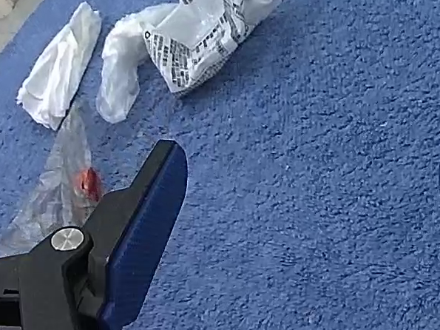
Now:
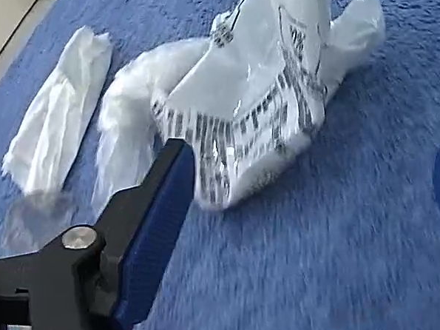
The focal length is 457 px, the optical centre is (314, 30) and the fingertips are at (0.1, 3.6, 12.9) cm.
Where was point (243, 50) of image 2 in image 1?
[198, 3]
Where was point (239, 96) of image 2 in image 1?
[196, 33]
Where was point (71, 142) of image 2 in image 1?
[73, 80]
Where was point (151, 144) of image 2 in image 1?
[139, 65]
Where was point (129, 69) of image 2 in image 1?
[123, 21]
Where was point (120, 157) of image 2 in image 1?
[118, 73]
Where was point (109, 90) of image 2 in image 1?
[108, 36]
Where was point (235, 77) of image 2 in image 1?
[195, 22]
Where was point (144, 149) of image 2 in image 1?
[132, 71]
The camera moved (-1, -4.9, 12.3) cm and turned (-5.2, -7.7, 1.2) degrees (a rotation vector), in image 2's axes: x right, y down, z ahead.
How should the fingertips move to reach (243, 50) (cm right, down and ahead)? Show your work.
In image 1: (198, 3)
Lens distortion: small
With the camera's turn undone = (198, 3) rotated by (5.2, 7.7, -1.2) degrees = (260, -36)
Parallax in y = -36 - 50 = -86 px
Pixels from centre = -36 - 30 = -66 px
Depth = (focal length * move down - pixels from centre * move ahead) / parallax = (457 * (-4.9) - (-66) * 12.3) / (-86) = (-2239.3 - (-811.8)) / (-86) = -1427.5 / (-86) = 16.6 cm
Right of the camera = (x - centre x) * depth / focal length = (243 - 314) * 16.6 / 457 = -2.6 cm
Down from the camera = (y - centre y) * depth / focal length = (50 - 30) * 16.6 / 457 = 0.7 cm
From the fingertips = (right, down, depth) - fingertips = (-2.6, 0.7, 16.6) - (0.1, 3.6, 12.9) = (-2.7, -2.9, 3.7) cm
If I closed now, would that point be between the fingertips? no
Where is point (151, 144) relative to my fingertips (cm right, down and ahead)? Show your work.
In image 1: (139, 65)
Lens distortion: large, but it has little effect on this depth
With the camera's turn undone = (139, 65) rotated by (5.2, 7.7, -1.2) degrees = (207, 26)
Parallax in y = 26 - 144 = -118 px
Pixels from centre = 26 - 30 = -4 px
Depth = (focal length * move down - pixels from centre * move ahead) / parallax = (457 * (-4.9) - (-4) * 12.3) / (-118) = (-2239.3 - (-49.2)) / (-118) = -2190.1 / (-118) = 18.6 cm
Right of the camera: about -7.1 cm
Down from the camera: about 5.0 cm
From the fingertips = (right, down, depth) - fingertips = (-7.1, 5.0, 18.6) - (0.1, 3.6, 12.9) = (-7.2, 1.4, 5.7) cm
If I closed now, would that point be between the fingertips? no
